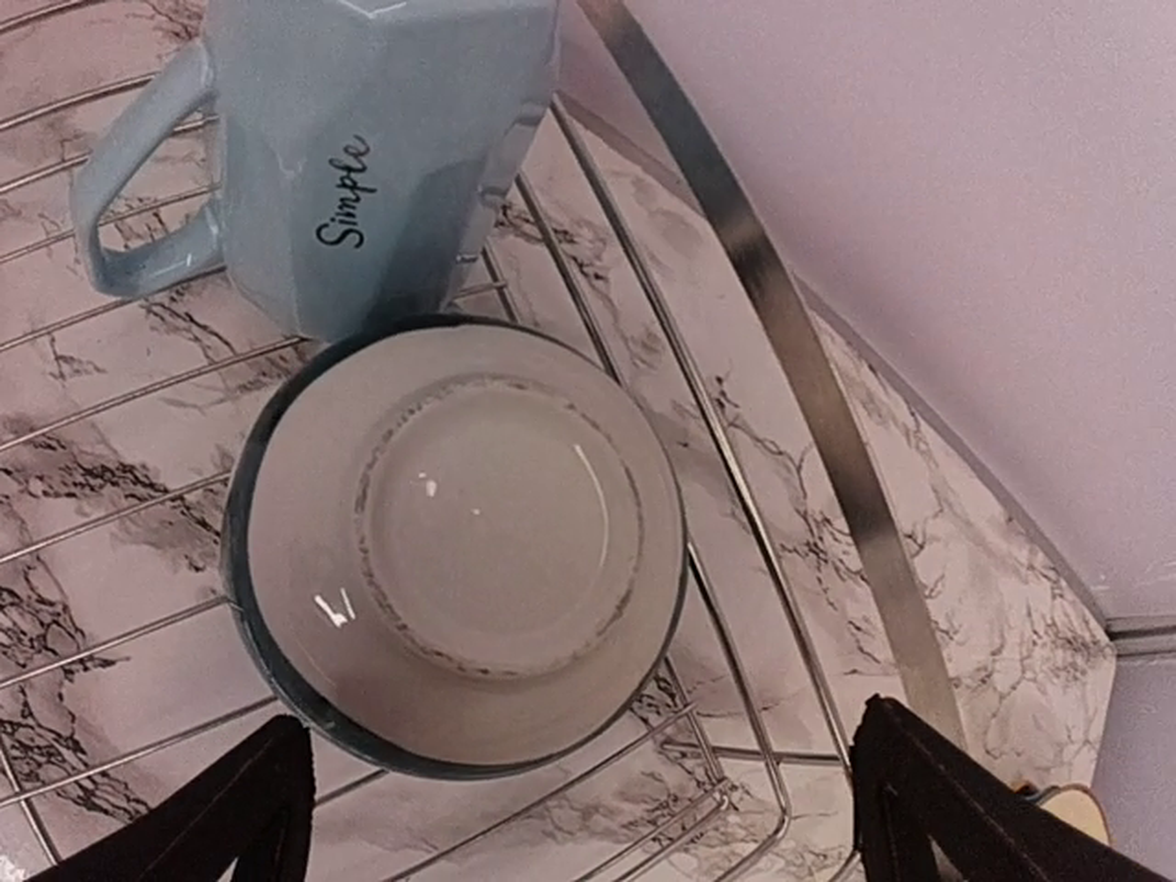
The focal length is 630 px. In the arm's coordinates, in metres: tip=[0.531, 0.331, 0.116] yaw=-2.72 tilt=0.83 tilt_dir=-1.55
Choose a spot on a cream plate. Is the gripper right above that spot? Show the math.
Cream plate: pixel (454, 537)
Spot straight below the gripper: (539, 738)
Offset right in the picture ~ -0.019 m
Offset up in the picture ~ 0.037 m
Picture right, in the arm's axes = (cos(yaw), sin(yaw)) = (cos(-2.72), sin(-2.72)) = (-0.912, -0.409)
Picture up, in the arm's axes = (-sin(yaw), cos(yaw)) = (0.409, -0.912)
Move = offset right * picture right + offset up * picture up = -0.019 * (-0.912, -0.409) + 0.037 * (0.409, -0.912) = (0.032, -0.026) m
New position = tip + move = (0.531, 0.331) + (0.032, -0.026) = (0.563, 0.305) m
Distance to move = sqrt(0.032**2 + (-0.026)**2) = 0.041 m
Lined up (within 0.02 m)? 0.041 >= 0.02, so no
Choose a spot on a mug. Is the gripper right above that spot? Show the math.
Mug: pixel (381, 120)
Spot straight below the gripper: (539, 738)
Offset right in the picture ~ -0.042 m
Offset up in the picture ~ 0.100 m
Picture right, in the arm's axes = (cos(yaw), sin(yaw)) = (cos(-2.72), sin(-2.72)) = (-0.912, -0.409)
Picture up, in the arm's axes = (-sin(yaw), cos(yaw)) = (0.409, -0.912)
Move = offset right * picture right + offset up * picture up = -0.042 * (-0.912, -0.409) + 0.100 * (0.409, -0.912) = (0.079, -0.074) m
New position = tip + move = (0.531, 0.331) + (0.079, -0.074) = (0.610, 0.257) m
Distance to move = sqrt(0.079**2 + (-0.074)**2) = 0.108 m
Lined up (within 0.02 m)? 0.108 >= 0.02, so no
